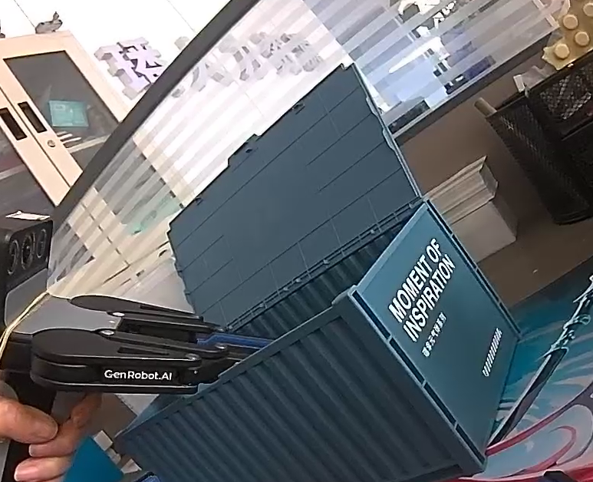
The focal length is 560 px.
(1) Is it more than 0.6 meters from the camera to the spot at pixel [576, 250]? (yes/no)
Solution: no
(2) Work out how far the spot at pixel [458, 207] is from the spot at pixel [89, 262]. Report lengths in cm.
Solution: 53.0 centimeters or so.
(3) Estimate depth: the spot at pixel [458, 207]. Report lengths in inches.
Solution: 19.6 inches.
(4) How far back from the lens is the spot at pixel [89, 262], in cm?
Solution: I'd estimate 78.8 centimeters.
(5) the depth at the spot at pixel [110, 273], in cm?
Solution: About 77.9 centimeters.
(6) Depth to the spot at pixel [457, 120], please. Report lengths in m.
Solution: About 0.518 meters from the camera.
